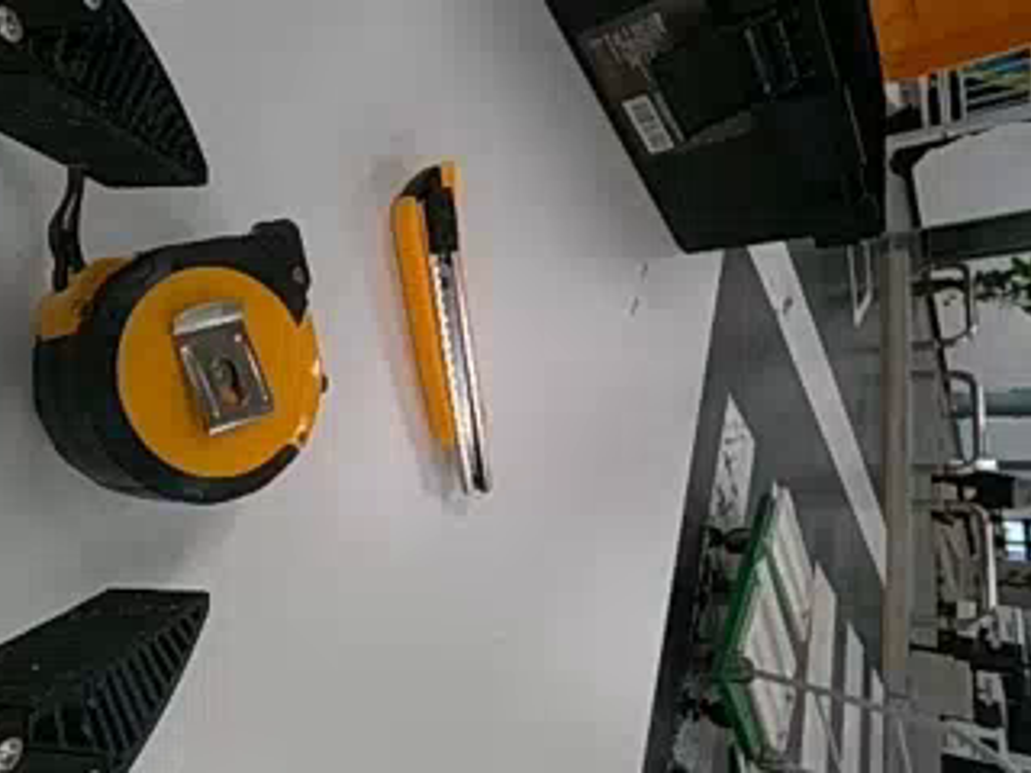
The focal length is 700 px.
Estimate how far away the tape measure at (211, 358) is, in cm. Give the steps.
Physical size ≈ 7.7 cm
Edge pixels: (41, 321), (324, 384)
Apparent size = √((324 − 41)² + (384 − 321)²) = 290 px
Distance from the camera = focal length × physical size ÷ apparent size = 700 × 7.7 ÷ 290 = 18.6 cm
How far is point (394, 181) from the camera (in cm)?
31.1
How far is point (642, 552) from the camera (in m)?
0.486
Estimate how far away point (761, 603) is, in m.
2.487
